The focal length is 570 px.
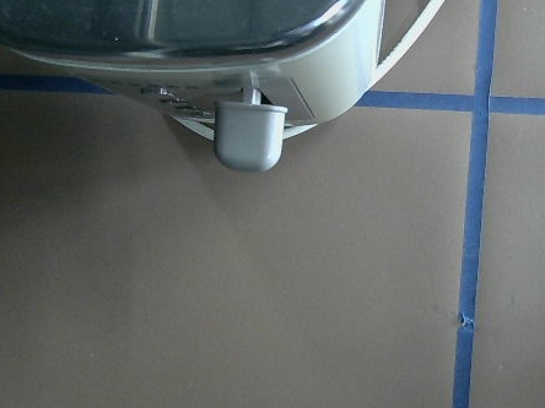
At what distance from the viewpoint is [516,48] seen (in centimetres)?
33.8

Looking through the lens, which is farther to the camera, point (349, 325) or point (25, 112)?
point (25, 112)

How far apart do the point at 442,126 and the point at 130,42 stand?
22.1 centimetres

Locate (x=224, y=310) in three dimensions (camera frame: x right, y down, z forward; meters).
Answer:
(-0.031, 0.068, 0.366)

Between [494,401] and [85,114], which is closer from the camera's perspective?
[494,401]

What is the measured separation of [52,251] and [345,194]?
0.636 ft

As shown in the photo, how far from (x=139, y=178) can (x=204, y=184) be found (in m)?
0.043

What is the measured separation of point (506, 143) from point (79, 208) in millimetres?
273

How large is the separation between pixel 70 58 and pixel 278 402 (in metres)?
0.253

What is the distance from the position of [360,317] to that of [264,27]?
22.6 cm

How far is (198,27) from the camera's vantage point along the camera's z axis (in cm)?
17.6

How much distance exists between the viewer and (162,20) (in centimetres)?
17.8

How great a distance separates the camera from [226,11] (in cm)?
17.4

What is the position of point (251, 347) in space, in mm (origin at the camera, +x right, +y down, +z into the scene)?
(-14, 91, 363)

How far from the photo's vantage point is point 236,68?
18.5cm

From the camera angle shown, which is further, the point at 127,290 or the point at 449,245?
the point at 127,290

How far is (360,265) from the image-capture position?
352 millimetres

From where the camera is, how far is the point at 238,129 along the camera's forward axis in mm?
223

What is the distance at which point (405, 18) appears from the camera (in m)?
0.347

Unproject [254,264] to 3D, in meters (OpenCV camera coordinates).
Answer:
(-0.011, 0.038, 0.363)

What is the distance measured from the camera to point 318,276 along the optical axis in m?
0.356
